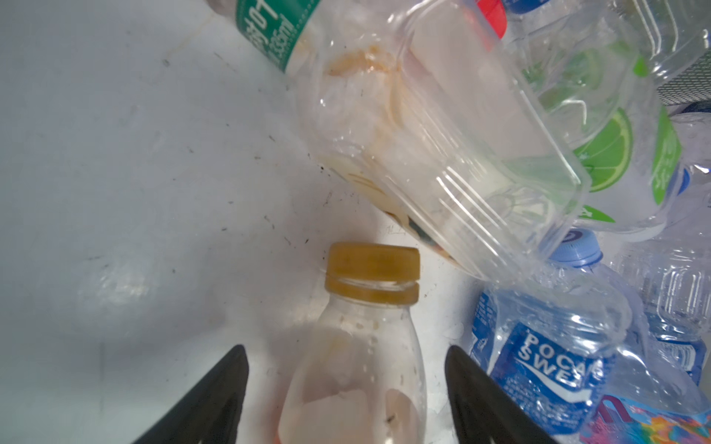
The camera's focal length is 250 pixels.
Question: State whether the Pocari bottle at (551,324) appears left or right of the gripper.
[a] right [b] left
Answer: [a] right

